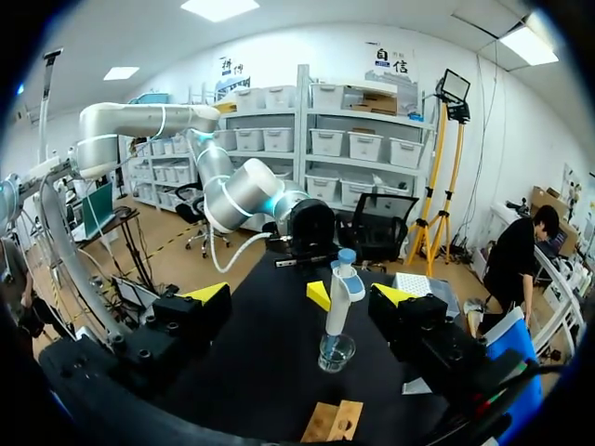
Operator: Based on this photo, what's the distance between point <210, 278> and the pipette at pixel <341, 295>?
Robot: 1.66 m
Operator: Based on this photo, what's the distance between point <267, 360> and point <232, 94>?
Robot: 2.16 m
Operator: Based on this photo, what's the distance between point <293, 354> and point <366, 130>?
Robot: 1.80 m
Operator: Based on this photo, what's the distance between point <239, 106> and point <155, 221>?
Robot: 2.14 m
Operator: From where this photo was taken, how far away is the pipette at pixel <341, 295>?
Robot: 0.19 m
Operator: i need the depth for point <239, 106>
Robot: 1.67 m
